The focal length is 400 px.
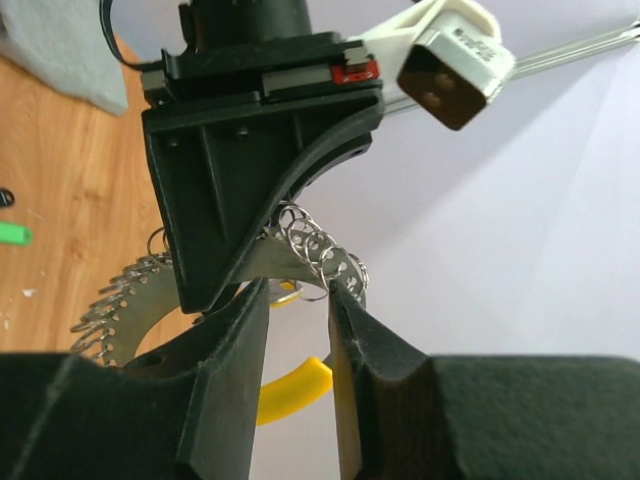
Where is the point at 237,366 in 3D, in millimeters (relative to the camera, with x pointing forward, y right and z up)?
(86, -18, -28)

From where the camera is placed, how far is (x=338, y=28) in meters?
0.774

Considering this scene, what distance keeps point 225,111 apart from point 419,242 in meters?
0.719

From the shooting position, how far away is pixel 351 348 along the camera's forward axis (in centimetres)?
8.4

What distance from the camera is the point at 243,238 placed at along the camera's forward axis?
16.9cm

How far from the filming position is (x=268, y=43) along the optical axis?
155mm

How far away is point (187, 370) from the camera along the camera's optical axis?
67mm

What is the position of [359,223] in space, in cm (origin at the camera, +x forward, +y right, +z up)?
(89.4, 8.8, 3.7)

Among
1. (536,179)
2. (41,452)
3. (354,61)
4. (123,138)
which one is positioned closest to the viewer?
(41,452)

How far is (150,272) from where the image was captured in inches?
7.47

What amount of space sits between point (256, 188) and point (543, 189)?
0.773m

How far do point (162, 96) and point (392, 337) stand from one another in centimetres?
12.8

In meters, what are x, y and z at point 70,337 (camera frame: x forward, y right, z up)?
(0.475, -0.303, -0.119)

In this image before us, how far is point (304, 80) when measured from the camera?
6.28 inches

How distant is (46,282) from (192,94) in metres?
0.417

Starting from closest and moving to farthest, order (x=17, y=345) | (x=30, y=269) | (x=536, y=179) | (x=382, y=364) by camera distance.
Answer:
(x=382, y=364)
(x=17, y=345)
(x=30, y=269)
(x=536, y=179)

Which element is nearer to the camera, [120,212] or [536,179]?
[120,212]

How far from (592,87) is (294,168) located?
36.08 inches

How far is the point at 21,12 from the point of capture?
481 mm

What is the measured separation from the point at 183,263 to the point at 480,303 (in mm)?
688

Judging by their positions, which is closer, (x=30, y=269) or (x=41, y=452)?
(x=41, y=452)

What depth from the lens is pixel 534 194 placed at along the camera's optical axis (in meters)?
0.783

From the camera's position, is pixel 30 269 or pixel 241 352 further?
pixel 30 269
